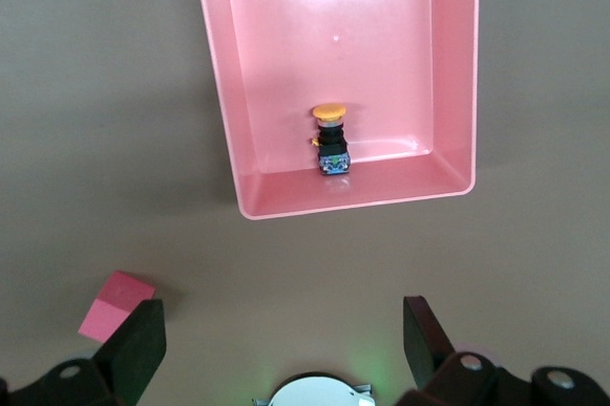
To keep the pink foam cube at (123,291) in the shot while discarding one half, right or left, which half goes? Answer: right
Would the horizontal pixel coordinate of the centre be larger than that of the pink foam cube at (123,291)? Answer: yes
